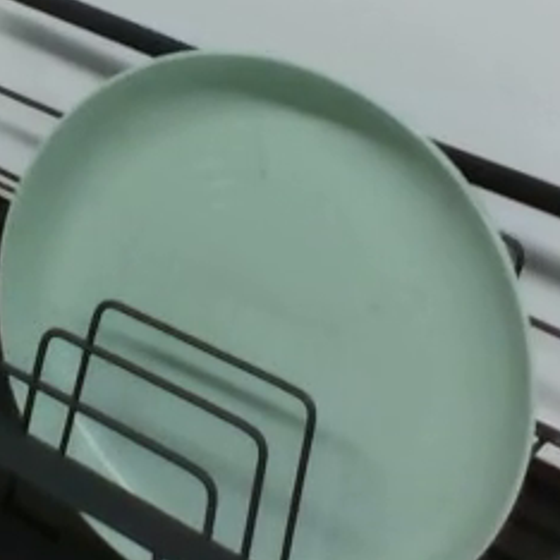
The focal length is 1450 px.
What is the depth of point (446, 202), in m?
0.43
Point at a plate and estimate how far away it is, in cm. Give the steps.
Position in the image: (290, 262)
Endpoints: (29, 169), (527, 454)
Apparent span = sqrt((527 - 29)^2 + (454 - 169)^2) = 574 px
True span: about 18.5 cm
Depth = focal length * true span / apparent span = 1450 * 18.5 / 574 = 46.7 cm
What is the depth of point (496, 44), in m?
0.60
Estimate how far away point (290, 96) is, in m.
0.45
